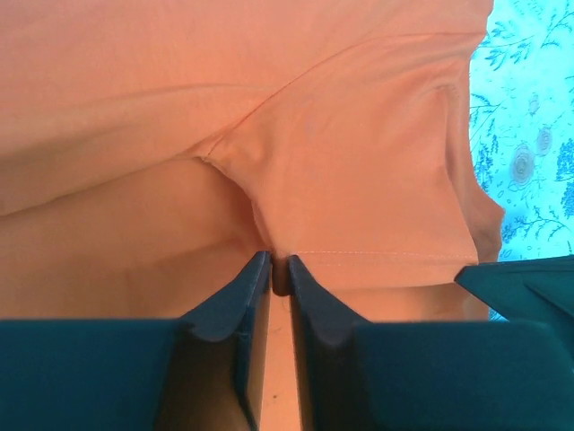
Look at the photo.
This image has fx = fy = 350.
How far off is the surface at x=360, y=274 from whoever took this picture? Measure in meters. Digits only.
0.211
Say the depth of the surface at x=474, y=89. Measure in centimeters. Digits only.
27.1
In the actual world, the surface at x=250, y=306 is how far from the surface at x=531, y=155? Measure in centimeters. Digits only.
34.0
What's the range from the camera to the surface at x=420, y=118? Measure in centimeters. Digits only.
23.0
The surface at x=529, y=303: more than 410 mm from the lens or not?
no
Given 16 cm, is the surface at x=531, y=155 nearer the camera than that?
no
